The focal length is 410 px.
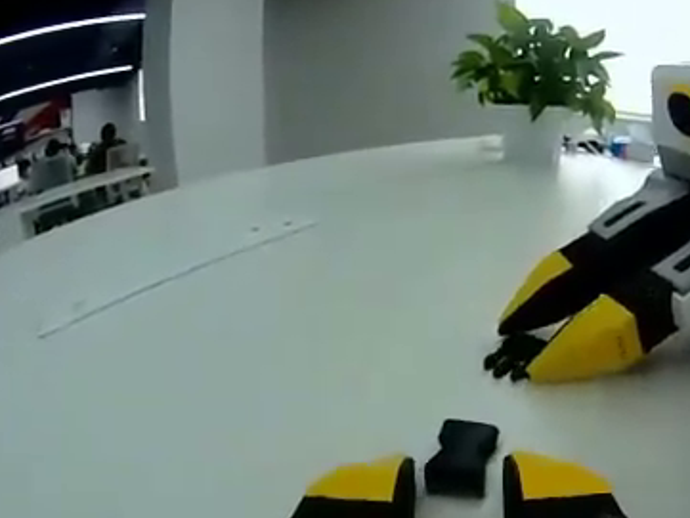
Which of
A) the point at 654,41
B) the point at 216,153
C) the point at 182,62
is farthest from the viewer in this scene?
the point at 216,153

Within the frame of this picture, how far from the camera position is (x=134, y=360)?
0.677 ft

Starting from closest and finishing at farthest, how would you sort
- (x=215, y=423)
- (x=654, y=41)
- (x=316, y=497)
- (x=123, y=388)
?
(x=316, y=497) < (x=215, y=423) < (x=123, y=388) < (x=654, y=41)

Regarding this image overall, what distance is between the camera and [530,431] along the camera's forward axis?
12.8 cm

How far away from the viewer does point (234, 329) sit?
231 millimetres

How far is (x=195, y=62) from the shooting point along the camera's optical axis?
2.075 meters

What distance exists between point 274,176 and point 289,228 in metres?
0.403

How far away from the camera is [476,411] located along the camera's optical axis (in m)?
0.144

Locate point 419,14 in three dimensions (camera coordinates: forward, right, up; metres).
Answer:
(2.233, 0.391, 1.580)

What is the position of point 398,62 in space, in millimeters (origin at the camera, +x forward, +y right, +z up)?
(2454, 297, 1311)

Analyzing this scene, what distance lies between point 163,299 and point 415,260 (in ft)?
0.643

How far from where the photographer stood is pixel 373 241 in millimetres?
353

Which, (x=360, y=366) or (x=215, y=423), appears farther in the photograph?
(x=360, y=366)

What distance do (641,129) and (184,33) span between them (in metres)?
2.314

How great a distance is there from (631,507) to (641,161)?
3.571 ft

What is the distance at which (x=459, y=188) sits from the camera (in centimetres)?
55.0

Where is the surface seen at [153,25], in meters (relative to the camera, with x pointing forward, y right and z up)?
(2.058, -1.317, 1.437)

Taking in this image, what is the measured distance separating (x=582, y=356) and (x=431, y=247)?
19.4 cm

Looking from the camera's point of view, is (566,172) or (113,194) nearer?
(566,172)

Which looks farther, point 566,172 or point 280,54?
point 280,54

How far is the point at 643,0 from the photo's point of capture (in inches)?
54.01

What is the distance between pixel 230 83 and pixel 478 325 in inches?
96.97

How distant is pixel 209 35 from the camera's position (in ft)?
6.749
